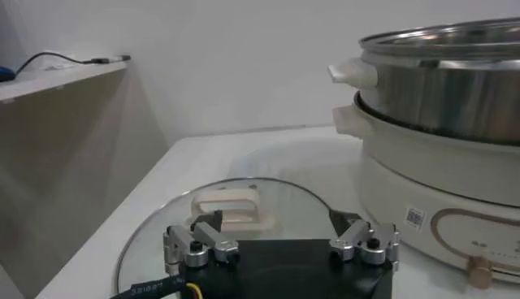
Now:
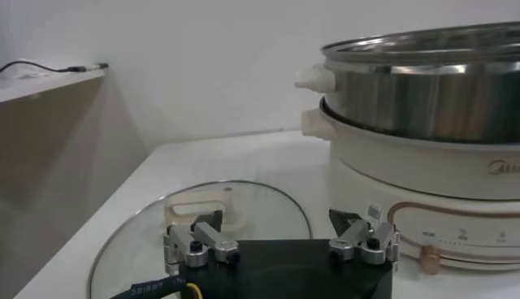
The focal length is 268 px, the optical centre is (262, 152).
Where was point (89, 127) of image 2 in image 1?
[111, 119]
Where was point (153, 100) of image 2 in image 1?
[175, 93]
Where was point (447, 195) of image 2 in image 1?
[504, 203]
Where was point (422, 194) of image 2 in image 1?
[472, 201]
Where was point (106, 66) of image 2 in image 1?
[129, 58]
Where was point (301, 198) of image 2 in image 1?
[329, 198]
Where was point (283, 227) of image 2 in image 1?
[312, 228]
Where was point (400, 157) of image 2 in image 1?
[450, 160]
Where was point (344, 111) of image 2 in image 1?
[383, 108]
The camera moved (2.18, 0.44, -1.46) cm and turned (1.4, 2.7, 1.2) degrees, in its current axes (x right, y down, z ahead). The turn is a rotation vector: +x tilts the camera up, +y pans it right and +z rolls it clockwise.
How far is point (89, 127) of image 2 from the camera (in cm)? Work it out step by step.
Match in image 1: (111, 119)
Lens distortion: small
With the camera's turn undone = (111, 119) rotated by (-1.4, -2.7, -1.2) degrees = (94, 128)
Disparity in x = 94 − 89 = 5 px, too small to triangulate
Depth ≈ 70.8 cm
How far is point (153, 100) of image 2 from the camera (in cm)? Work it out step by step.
Match in image 1: (175, 93)
Lens distortion: small
With the camera's turn undone = (175, 93) rotated by (-1.4, -2.7, -1.2) degrees = (160, 101)
Disparity in x = 160 − 153 = 7 px, too small to triangulate
Depth ≈ 67.8 cm
